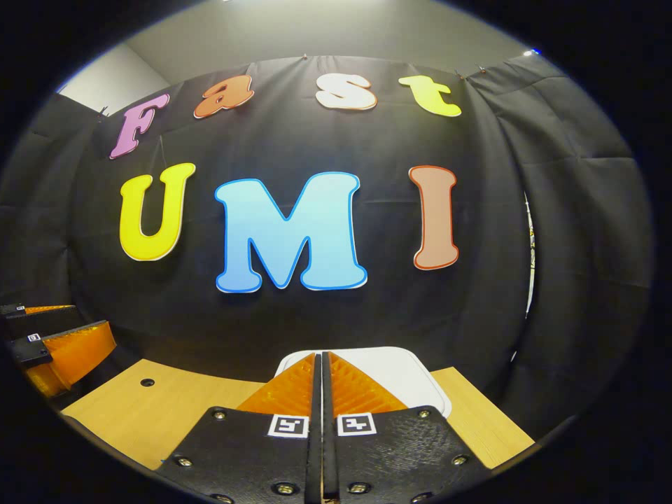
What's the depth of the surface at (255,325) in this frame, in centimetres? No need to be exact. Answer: About 46 centimetres.
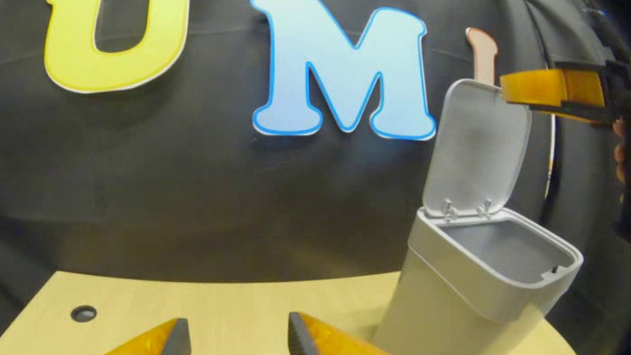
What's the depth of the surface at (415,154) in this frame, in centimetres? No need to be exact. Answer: About 59 centimetres.
